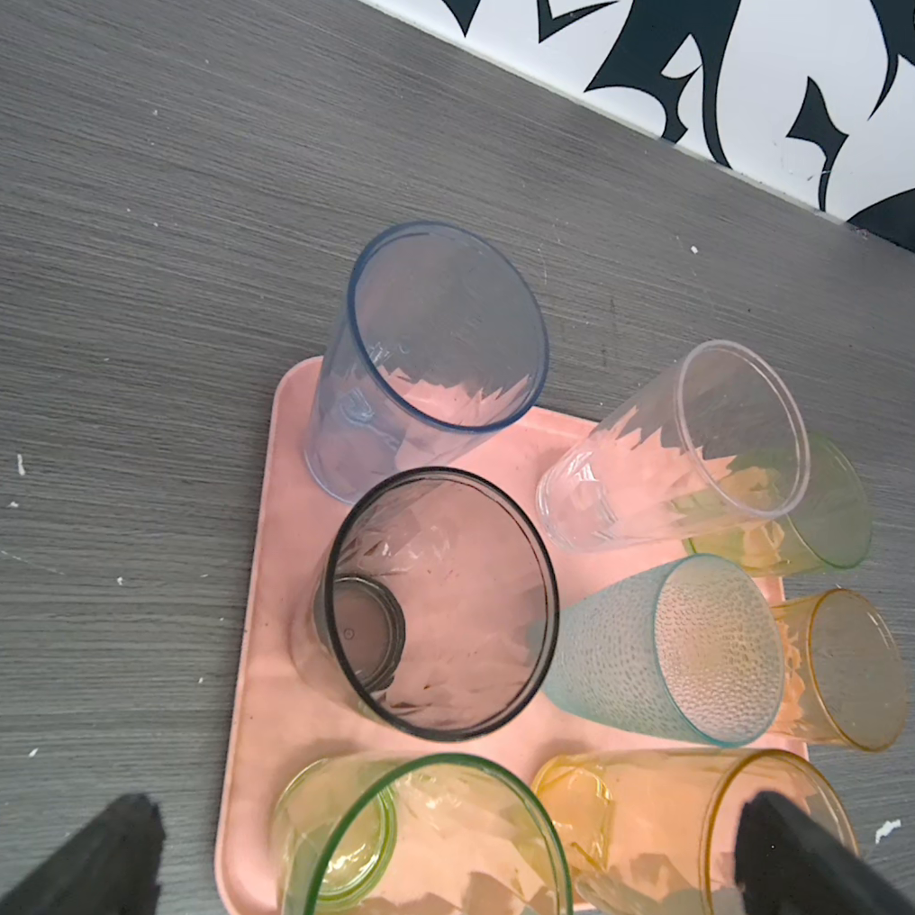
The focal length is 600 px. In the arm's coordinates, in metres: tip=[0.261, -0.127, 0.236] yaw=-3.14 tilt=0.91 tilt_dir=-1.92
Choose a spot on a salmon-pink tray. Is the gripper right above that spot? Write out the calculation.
Salmon-pink tray: pixel (293, 721)
Where the gripper would land: (246, 769)
Error right in the image ≈ 0.020 m
Error up in the image ≈ 0.020 m
Image right, in the arm's axes = (cos(yaw), sin(yaw)) = (cos(-3.14), sin(-3.14)) = (-1.000, -0.002)
Image up, in the arm's axes = (-sin(yaw), cos(yaw)) = (0.002, -1.000)
Move = error right * image right + error up * image up = 0.020 * (-1.000, -0.002) + 0.020 * (0.002, -1.000) = (-0.020, -0.020) m
New position = tip + move = (0.261, -0.127) + (-0.020, -0.020) = (0.241, -0.147) m
Distance to move = sqrt((-0.020)^2 + (-0.020)^2) = 0.028 m
Lined up (within 0.02 m)? 0.028 >= 0.02, so no
